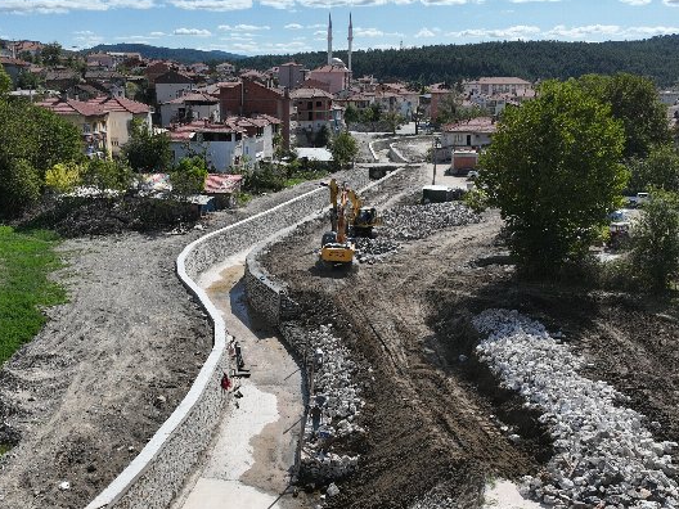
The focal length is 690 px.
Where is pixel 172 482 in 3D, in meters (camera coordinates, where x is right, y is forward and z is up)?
(-3.82, 15.64, -5.23)

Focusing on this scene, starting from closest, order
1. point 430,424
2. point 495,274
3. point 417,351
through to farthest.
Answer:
point 430,424 < point 417,351 < point 495,274

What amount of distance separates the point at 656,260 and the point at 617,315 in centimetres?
345

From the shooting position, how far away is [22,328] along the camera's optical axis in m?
22.2

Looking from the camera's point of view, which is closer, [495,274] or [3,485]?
[3,485]

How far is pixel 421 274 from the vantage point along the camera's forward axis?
2965cm

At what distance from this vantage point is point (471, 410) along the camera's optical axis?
17866mm

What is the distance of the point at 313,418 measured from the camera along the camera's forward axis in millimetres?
19002

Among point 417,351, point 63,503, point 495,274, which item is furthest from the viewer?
point 495,274

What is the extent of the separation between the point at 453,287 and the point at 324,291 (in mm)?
5054

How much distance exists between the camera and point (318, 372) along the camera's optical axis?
21.8m

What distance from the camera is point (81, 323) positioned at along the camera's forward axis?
23.4 meters

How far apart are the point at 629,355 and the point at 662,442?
548 cm

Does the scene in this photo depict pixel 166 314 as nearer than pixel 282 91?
Yes

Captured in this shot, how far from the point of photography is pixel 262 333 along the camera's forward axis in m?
26.4

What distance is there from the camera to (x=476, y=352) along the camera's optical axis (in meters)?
20.9

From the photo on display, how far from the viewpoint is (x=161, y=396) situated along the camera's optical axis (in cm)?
1836

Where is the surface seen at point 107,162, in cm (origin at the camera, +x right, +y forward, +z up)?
(-1337, 3925, 530)

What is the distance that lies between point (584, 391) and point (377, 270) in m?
14.3

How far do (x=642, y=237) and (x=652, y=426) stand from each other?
37.7ft

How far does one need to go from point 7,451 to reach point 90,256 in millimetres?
17950

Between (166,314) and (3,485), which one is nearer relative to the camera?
(3,485)

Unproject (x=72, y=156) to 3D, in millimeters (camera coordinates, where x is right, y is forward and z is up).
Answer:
(-17012, 43345, 6275)
